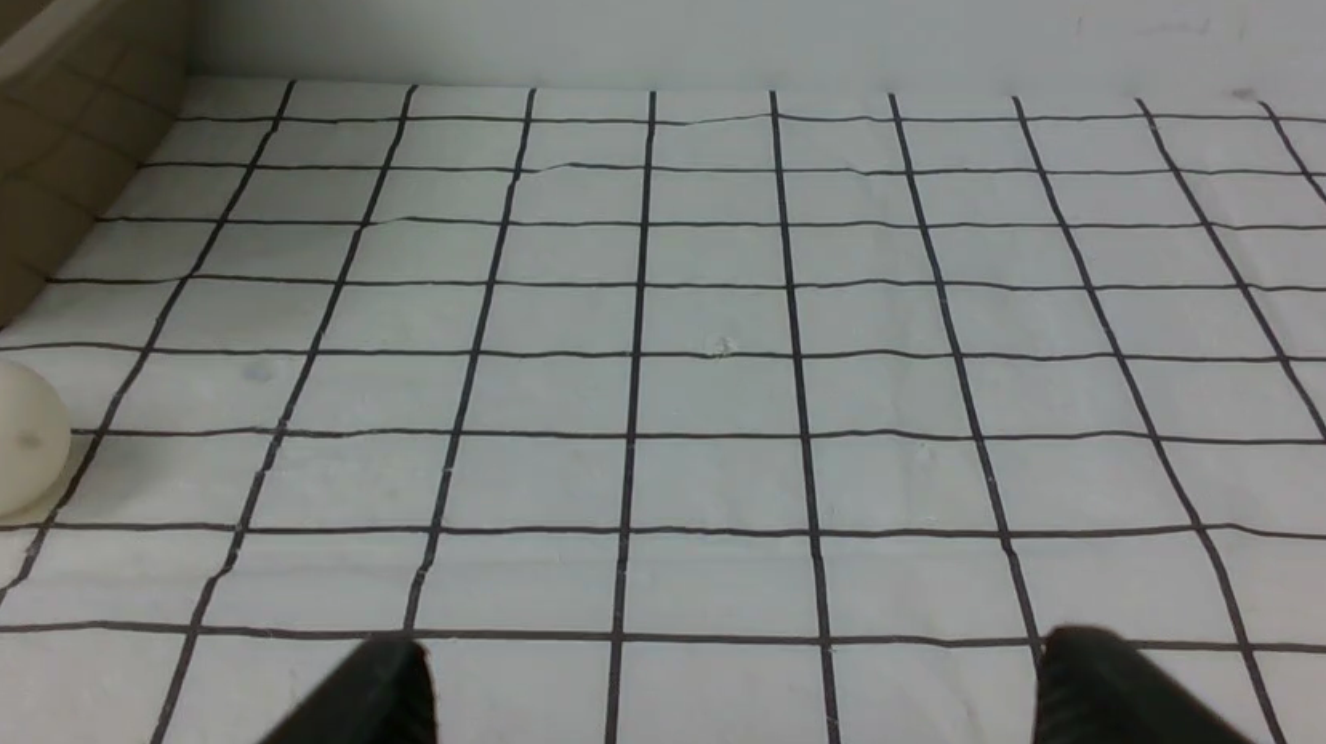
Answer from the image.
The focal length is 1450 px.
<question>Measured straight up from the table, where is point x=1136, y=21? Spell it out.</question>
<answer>Thirty-three millimetres</answer>
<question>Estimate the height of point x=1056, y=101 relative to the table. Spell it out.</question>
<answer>Zero millimetres</answer>
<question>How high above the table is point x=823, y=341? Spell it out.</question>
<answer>Zero millimetres</answer>
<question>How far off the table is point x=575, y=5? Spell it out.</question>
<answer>Thirty-four millimetres</answer>
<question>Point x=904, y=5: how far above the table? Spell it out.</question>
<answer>Thirty-seven millimetres</answer>
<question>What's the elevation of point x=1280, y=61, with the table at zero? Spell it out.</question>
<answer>Eighteen millimetres</answer>
